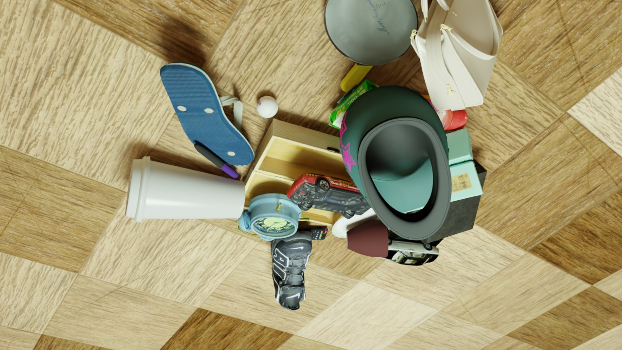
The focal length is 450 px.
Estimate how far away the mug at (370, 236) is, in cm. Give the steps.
Edges: (346, 238), (388, 238)
Actual size across the view ≈ 9.7 cm
Size in pixels = 388 - 346 = 42 px
Depth = focal length × actual size / size in pixels = 450 × 9.7 / 42 = 103.9 cm
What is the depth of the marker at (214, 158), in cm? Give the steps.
Edges: (194, 143), (238, 178)
Actual size across the view ≈ 11.1 cm
Size in pixels = √((238 - 194)² + (178 - 143)²) = 56 px
Depth = focal length × actual size / size in pixels = 450 × 11.1 / 56 = 89.2 cm
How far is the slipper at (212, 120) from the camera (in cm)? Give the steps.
Edges: (175, 62), (233, 165)
Actual size across the view ≈ 21.5 cm
Size in pixels = √((233 - 175)² + (165 - 62)²) = 118 px
Depth = focal length × actual size / size in pixels = 450 × 21.5 / 118 = 82.0 cm
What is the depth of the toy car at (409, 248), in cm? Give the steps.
Edges: (389, 246), (438, 254)
Actual size across the view ≈ 12.6 cm
Size in pixels = √((438 - 389)² + (254 - 246)²) = 50 px
Depth = focal length × actual size / size in pixels = 450 × 12.6 / 50 = 113.4 cm
